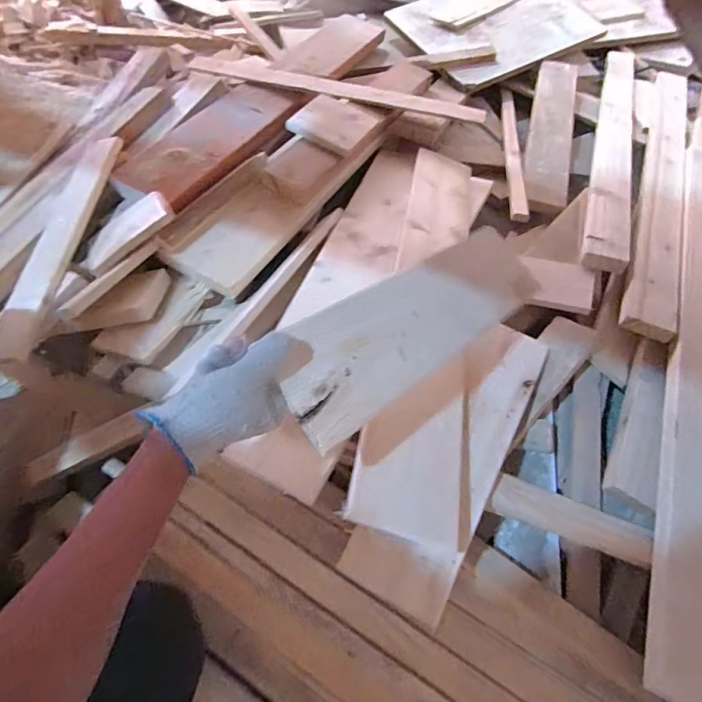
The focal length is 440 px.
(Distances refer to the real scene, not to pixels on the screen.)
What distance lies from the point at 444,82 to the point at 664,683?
126.5 centimetres

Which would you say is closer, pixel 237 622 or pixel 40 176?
pixel 237 622

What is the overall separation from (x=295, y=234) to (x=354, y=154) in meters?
0.230

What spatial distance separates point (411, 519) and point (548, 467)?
268 mm

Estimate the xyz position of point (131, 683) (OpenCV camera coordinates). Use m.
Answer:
(-0.193, 0.291, 0.385)

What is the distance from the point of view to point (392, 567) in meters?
0.480

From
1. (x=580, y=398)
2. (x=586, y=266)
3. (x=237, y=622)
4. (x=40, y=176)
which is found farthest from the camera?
(x=40, y=176)

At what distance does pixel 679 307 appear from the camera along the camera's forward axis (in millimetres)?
684

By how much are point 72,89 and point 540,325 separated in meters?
1.225

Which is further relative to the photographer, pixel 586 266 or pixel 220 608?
pixel 586 266

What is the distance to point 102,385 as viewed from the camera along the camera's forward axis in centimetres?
67.1

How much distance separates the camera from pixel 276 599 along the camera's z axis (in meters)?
0.519

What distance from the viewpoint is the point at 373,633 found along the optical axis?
51.2cm

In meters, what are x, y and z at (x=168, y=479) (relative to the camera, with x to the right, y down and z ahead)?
(-0.146, 0.103, 0.353)

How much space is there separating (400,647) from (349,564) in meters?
0.120

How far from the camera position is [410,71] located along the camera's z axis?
114.3 cm

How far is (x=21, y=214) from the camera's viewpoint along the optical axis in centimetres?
80.6

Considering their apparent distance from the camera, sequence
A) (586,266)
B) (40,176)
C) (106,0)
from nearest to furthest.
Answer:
(586,266), (40,176), (106,0)

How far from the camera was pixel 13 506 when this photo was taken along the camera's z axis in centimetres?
59.9

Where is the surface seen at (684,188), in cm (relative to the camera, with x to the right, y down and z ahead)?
(66.1, -32.1, 87.1)

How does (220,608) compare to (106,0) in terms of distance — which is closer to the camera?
(220,608)

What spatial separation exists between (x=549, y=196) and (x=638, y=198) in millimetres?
163

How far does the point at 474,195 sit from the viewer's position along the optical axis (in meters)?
0.905
